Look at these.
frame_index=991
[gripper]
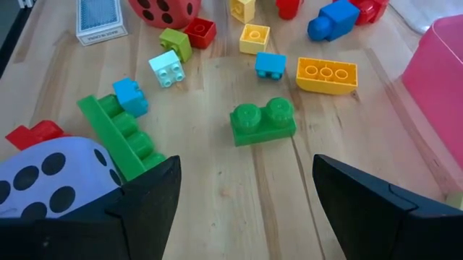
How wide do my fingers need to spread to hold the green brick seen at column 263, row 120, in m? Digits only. 0.036
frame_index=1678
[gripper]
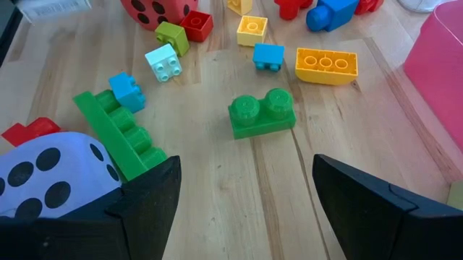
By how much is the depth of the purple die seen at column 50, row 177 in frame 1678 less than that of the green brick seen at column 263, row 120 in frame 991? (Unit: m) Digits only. 0.076
